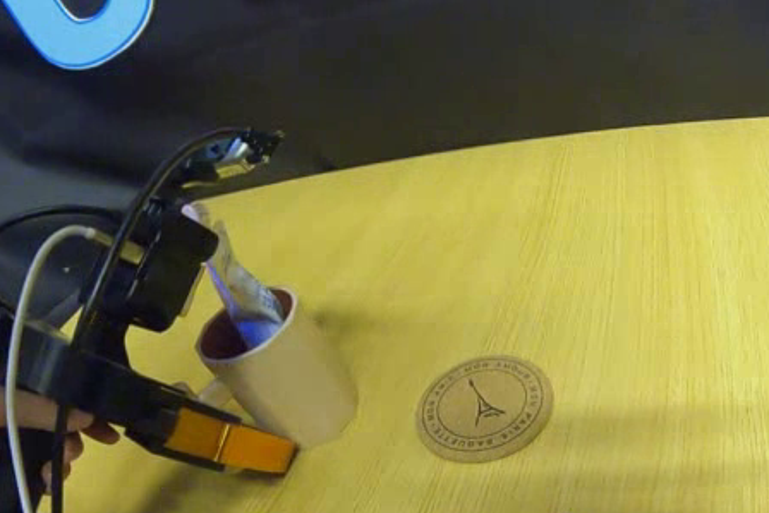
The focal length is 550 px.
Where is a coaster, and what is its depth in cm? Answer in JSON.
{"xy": [484, 404], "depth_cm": 33.5}
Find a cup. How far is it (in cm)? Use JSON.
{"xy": [287, 378], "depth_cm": 32.0}
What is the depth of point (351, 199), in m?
0.676
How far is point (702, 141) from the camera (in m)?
0.515
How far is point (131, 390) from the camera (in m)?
0.232
